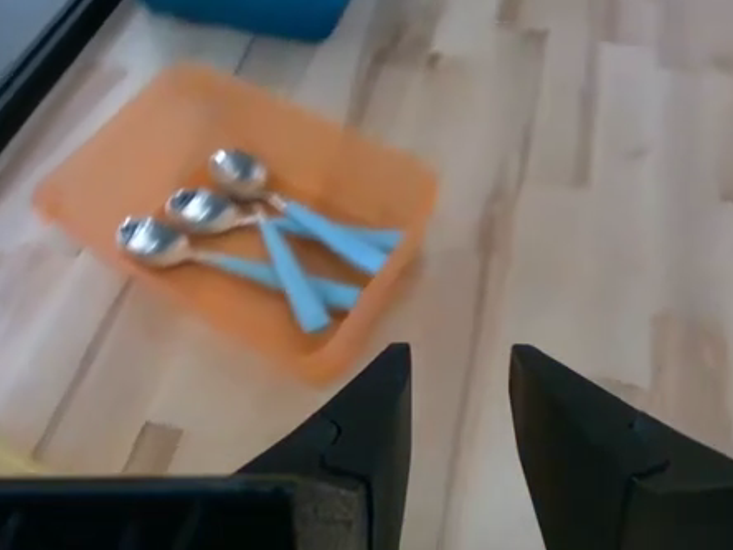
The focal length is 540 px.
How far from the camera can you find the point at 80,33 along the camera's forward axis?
44.1 centimetres

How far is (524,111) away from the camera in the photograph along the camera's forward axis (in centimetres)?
38.3

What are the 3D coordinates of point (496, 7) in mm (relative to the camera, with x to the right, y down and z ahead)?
(110, -226, 441)

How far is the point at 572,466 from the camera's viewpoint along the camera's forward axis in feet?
0.238

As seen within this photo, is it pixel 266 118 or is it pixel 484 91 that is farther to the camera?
pixel 484 91

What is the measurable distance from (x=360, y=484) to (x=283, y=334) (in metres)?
0.258

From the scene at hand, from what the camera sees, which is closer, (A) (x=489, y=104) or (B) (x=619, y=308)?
(B) (x=619, y=308)

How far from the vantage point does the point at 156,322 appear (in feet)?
1.057

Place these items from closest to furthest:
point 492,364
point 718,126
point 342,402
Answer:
1. point 342,402
2. point 492,364
3. point 718,126

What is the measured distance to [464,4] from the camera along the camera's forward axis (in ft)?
1.461

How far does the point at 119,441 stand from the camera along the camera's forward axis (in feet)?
0.955

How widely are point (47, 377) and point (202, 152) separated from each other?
164 millimetres

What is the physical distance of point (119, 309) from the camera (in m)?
0.328

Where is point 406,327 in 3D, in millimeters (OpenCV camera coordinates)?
(24, 30, 309)

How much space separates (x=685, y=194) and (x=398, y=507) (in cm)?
34.3

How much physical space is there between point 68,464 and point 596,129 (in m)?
0.386

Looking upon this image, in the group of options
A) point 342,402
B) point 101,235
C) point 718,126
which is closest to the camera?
point 342,402

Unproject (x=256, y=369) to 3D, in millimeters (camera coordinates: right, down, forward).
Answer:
(-60, 52, 304)

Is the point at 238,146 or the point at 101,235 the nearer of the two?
the point at 101,235

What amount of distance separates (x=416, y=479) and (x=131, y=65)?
37.4cm

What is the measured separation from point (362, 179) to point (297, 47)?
0.165 meters

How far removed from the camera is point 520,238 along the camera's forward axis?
33.1cm

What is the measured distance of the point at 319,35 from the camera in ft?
1.400
